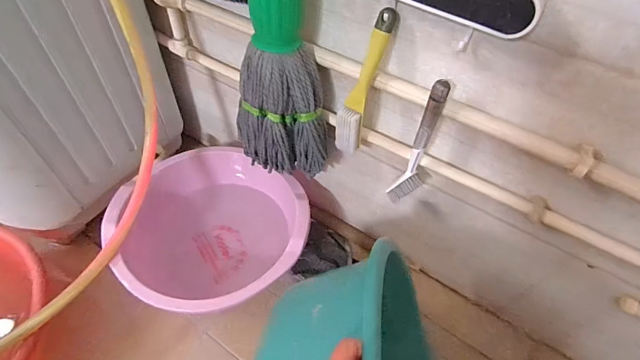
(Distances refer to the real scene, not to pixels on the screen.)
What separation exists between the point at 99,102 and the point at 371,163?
0.55 metres

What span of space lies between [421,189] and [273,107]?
1.073ft

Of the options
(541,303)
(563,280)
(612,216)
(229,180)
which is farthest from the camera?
(229,180)

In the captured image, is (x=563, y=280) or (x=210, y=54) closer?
(x=563, y=280)

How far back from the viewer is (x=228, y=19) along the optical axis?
2.230ft

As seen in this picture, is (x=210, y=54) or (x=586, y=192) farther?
(x=210, y=54)

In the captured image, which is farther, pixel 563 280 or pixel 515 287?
pixel 515 287

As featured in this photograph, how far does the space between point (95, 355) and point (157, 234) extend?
26.5 centimetres

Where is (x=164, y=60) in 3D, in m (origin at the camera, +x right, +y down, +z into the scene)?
(-0.367, -0.283, 0.829)

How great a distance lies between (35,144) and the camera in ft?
2.08

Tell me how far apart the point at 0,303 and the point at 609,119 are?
3.765 feet

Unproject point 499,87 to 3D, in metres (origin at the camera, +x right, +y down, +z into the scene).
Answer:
(0.240, -0.124, 0.467)

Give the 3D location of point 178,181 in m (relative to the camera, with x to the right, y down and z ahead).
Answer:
(-0.330, 0.003, 0.815)

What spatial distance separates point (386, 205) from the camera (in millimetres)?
772

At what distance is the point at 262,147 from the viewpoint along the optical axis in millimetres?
644

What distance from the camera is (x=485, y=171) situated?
57.9 centimetres

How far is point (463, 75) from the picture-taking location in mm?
484

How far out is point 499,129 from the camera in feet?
1.53

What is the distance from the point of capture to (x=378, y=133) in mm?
617

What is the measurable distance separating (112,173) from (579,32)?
857 mm

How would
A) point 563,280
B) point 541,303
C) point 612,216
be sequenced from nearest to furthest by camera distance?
point 612,216 < point 563,280 < point 541,303

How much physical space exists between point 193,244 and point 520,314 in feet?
2.41

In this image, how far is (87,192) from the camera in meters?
0.74
